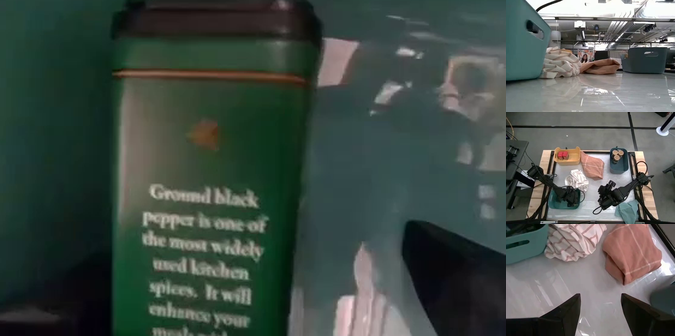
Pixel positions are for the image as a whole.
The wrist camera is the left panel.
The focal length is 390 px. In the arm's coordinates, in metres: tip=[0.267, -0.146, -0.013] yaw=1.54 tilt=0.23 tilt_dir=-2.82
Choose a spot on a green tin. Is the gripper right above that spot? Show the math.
Green tin: pixel (214, 193)
Going straight down, the gripper lands at: (294, 240)
Error right in the picture ≈ -0.013 m
Error up in the picture ≈ 0.023 m
Picture right, in the arm's axes = (cos(yaw), sin(yaw)) = (cos(1.54), sin(1.54)) = (0.031, 1.000)
Picture up, in the arm's axes = (-sin(yaw), cos(yaw)) = (-1.000, 0.031)
Move = error right × picture right + error up × picture up = -0.013 × (0.031, 1.000) + 0.023 × (-1.000, 0.031) = (-0.023, -0.012) m
Goal = tip + move = (0.267, -0.146) + (-0.023, -0.012) = (0.244, -0.158) m
Length of the move = √((-0.023)² + (-0.012)²) = 0.026 m
Lined up (within 0.02 m)? 0.026 ≥ 0.02, so no
